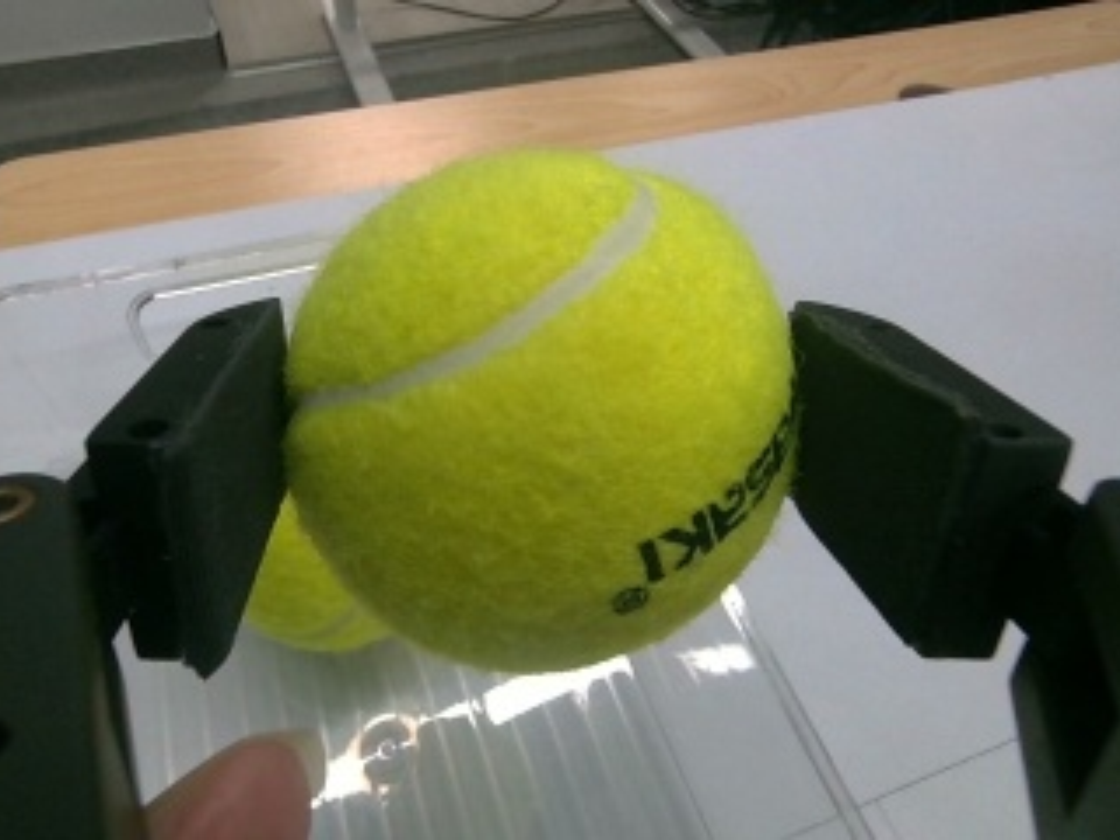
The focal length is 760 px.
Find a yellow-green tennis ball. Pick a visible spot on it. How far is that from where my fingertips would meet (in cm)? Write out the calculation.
Where the fingertips would meet: at (519, 387), depth ≈ 10.8 cm
Yellow-green tennis ball: at (540, 439), depth ≈ 6.8 cm
Forward = object depth − fingertip depth = 6.8 − 10.8 = -4.0 cm
Right of the fingertips ≈ 0.0 cm
Down from the fingertips ≈ 0.6 cm
Total distance = √(forward² + right² + down²) = √((-4.0)² + 0.0² + 0.6²) = 4.0 cm
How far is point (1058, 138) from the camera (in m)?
0.42
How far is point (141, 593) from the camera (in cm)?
7.6
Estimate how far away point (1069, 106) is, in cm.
43.8
